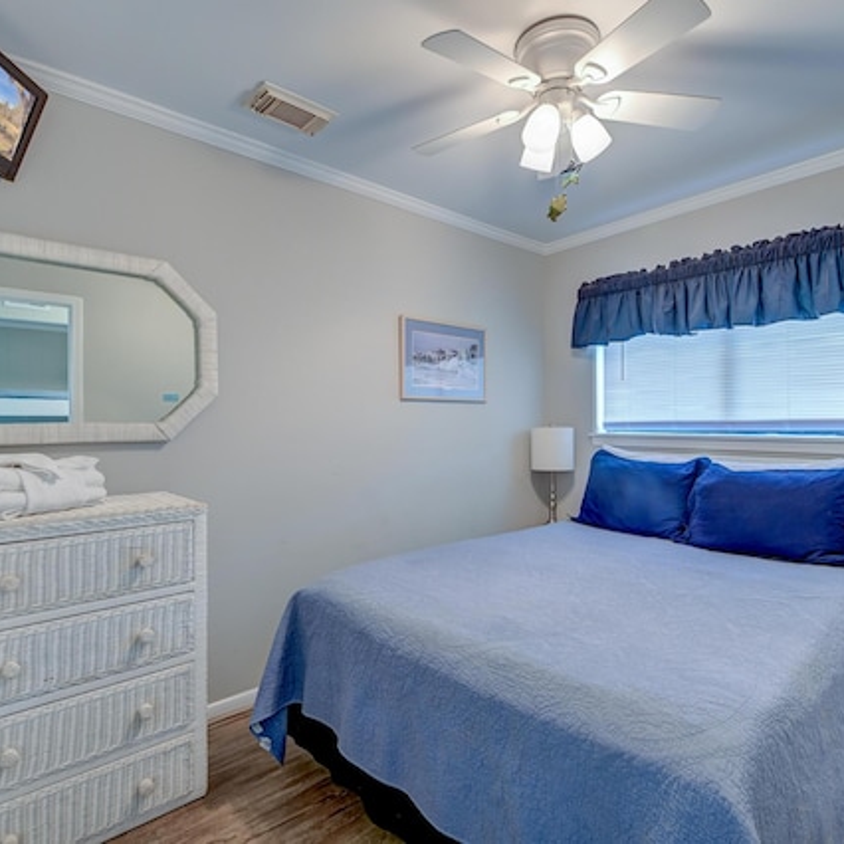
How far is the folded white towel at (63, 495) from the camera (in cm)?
167.3
